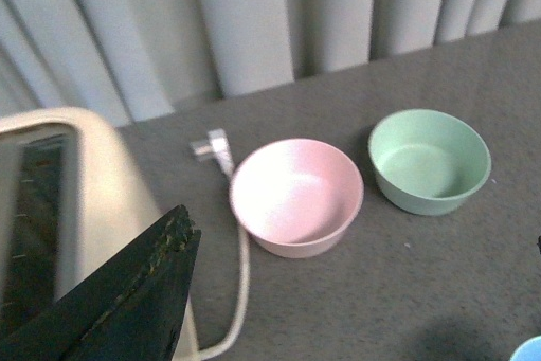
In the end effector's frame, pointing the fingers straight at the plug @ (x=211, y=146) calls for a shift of 13.1 cm left and 18.3 cm down.
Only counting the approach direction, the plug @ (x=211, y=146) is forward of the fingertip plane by 30.8 cm.
